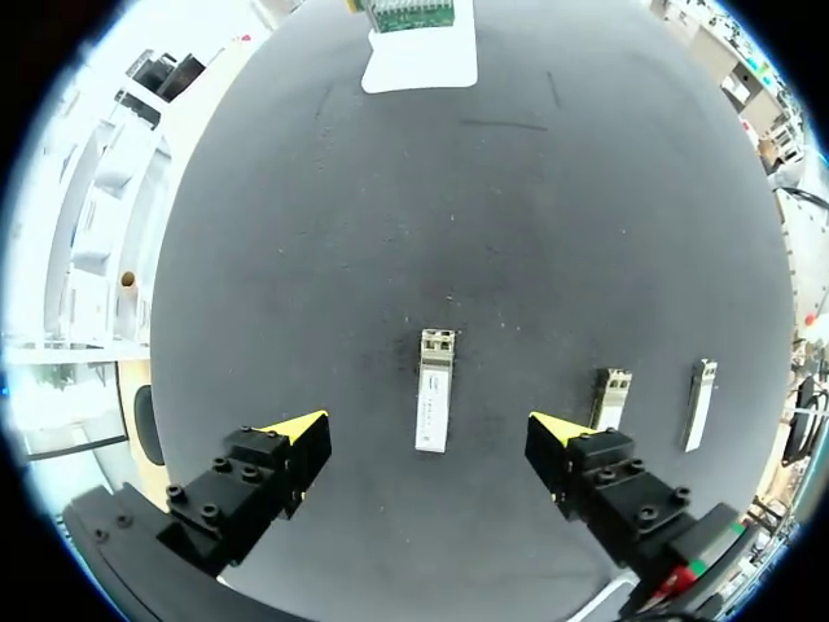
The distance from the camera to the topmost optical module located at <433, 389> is 118 mm.
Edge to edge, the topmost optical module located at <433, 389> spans 14 mm.
